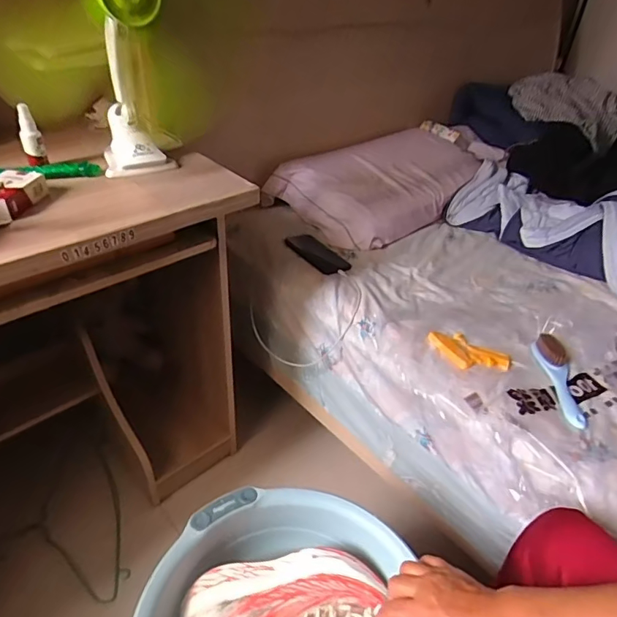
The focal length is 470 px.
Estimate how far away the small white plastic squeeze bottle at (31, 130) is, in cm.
74.7
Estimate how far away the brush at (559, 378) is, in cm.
84.1
